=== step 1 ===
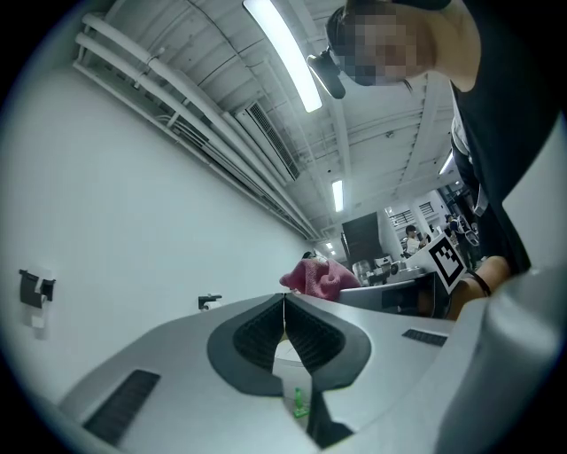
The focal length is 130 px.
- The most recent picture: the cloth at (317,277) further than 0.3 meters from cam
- no
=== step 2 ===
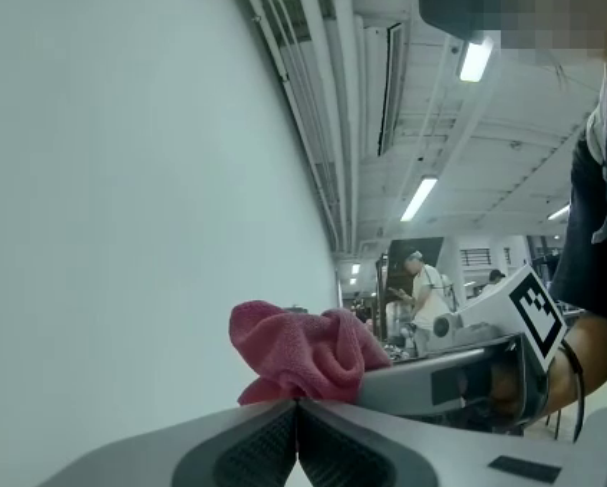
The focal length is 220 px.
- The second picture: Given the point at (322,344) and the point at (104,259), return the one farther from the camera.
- the point at (104,259)
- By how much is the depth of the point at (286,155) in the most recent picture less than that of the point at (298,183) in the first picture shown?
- 1.16 meters
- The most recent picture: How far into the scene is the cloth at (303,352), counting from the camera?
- approximately 0.09 meters
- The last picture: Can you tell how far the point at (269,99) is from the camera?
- approximately 1.14 meters
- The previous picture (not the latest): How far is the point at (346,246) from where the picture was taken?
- approximately 4.52 meters
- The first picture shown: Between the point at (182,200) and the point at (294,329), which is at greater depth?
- the point at (182,200)
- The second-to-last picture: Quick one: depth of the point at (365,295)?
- approximately 0.12 meters
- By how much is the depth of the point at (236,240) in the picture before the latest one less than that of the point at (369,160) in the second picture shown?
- 1.10 meters
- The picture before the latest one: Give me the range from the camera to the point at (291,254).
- approximately 2.86 meters
